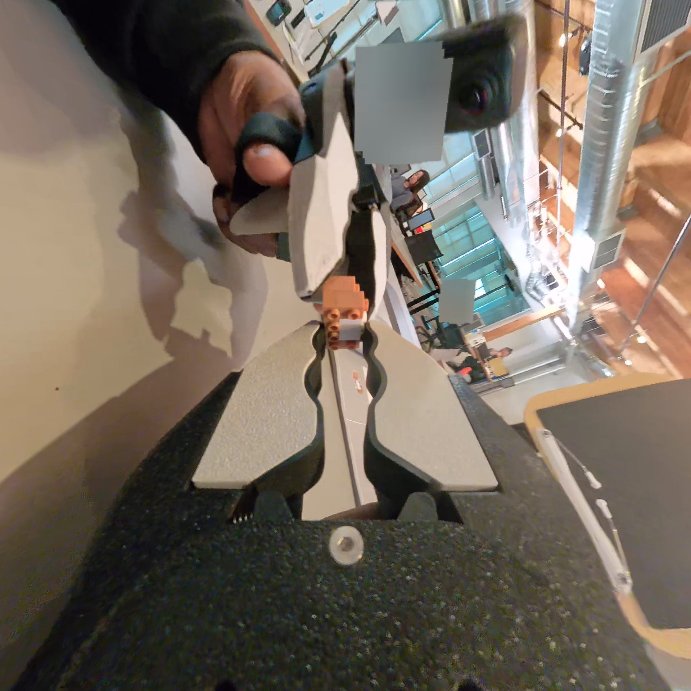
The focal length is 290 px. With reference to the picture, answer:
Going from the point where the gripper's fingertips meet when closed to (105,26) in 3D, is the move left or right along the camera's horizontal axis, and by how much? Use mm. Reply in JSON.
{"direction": "left", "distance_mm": 149}

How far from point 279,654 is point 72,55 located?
0.308 meters

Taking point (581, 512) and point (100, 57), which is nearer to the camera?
point (100, 57)

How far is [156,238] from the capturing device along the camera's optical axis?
0.579 feet

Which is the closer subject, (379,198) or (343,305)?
(343,305)

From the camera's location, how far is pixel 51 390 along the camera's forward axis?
10.7 centimetres

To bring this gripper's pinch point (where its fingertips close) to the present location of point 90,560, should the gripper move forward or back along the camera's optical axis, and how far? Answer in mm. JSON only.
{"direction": "back", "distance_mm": 94}

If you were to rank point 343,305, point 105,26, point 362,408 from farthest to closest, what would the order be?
point 362,408 > point 105,26 > point 343,305

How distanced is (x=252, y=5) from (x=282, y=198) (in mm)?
1751

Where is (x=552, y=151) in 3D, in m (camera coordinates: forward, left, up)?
(4.495, -3.205, 3.010)

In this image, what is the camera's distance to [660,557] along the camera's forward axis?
0.379 meters

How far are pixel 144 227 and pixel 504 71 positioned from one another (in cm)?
21.1

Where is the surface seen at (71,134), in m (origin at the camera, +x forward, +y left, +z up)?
(0.157, 0.148, 0.114)

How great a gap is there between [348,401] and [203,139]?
23.8cm

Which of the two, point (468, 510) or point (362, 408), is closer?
point (468, 510)

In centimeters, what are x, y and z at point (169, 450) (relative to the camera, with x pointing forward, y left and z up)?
(6.9, 4.2, -2.5)

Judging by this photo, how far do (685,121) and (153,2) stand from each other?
15.565 feet

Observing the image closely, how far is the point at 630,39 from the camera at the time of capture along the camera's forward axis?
6.269 ft

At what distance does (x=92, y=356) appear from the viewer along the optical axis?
0.403 feet

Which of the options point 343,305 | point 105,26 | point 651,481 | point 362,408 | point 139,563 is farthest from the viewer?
point 651,481

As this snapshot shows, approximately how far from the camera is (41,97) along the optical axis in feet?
0.496

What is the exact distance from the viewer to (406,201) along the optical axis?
11.761ft

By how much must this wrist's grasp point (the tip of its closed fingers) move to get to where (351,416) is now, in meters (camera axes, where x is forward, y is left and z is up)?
(0.141, -0.006, -0.080)

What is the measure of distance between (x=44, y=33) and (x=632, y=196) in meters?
5.622

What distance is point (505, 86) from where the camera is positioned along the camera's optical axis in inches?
5.82

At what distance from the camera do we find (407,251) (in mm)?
3056

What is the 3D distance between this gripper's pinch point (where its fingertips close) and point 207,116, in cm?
16.5
